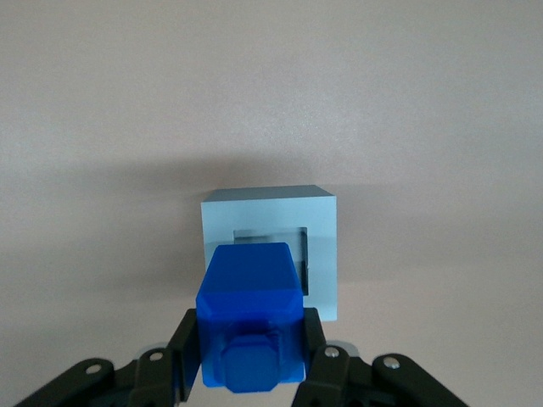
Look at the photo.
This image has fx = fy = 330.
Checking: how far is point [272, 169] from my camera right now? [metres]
0.293 m, roughly.
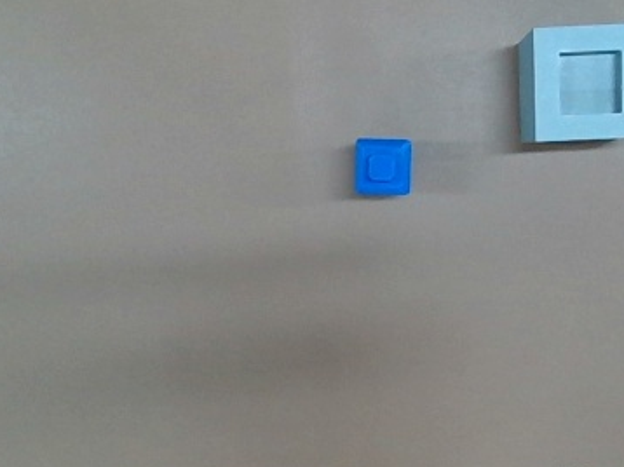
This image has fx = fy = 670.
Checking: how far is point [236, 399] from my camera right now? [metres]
0.674 m, roughly.
